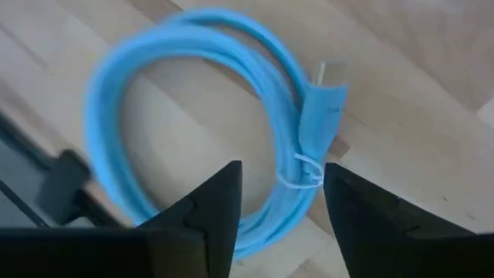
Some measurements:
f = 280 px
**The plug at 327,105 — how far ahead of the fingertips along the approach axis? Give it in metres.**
0.005 meters.

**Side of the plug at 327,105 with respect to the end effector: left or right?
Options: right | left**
right

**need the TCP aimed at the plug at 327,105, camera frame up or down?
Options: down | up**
up

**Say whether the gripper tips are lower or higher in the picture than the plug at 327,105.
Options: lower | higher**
lower

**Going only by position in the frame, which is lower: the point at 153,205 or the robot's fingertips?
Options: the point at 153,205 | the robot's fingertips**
the point at 153,205

